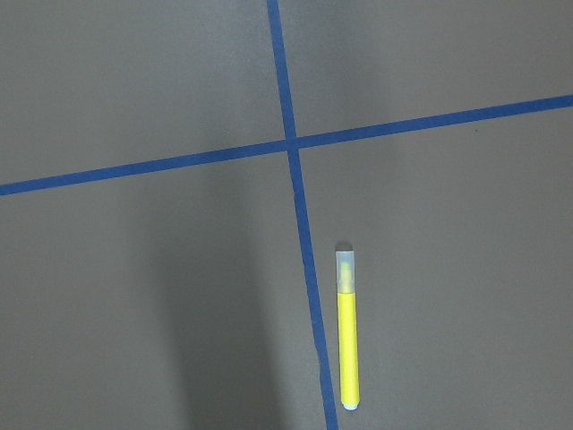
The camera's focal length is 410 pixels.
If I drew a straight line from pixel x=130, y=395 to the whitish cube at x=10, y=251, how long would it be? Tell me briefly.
I can't tell, because I don't see any whitish cube.
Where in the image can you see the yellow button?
I can't spot any yellow button.
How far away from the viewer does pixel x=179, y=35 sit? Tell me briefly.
The estimated depth of pixel x=179, y=35 from the camera is 37.6 cm.
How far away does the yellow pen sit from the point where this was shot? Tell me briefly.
Measured from the camera, the yellow pen is 35.5 cm away.
